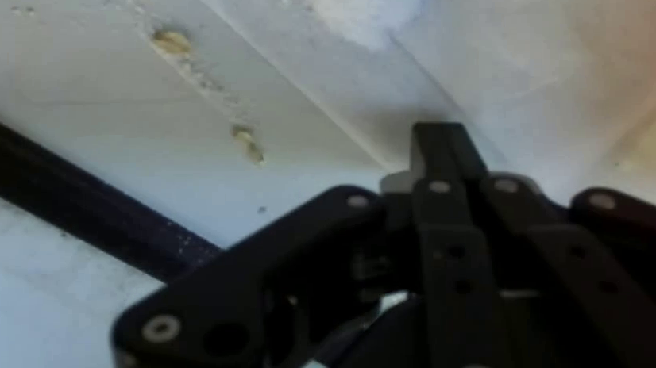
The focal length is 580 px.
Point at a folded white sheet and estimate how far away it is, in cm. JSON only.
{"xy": [534, 41], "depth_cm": 16.5}
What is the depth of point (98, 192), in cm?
17.7
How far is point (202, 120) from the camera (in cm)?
17.1
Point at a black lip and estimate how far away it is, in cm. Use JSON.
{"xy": [41, 181], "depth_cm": 17.1}
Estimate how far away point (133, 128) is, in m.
0.171
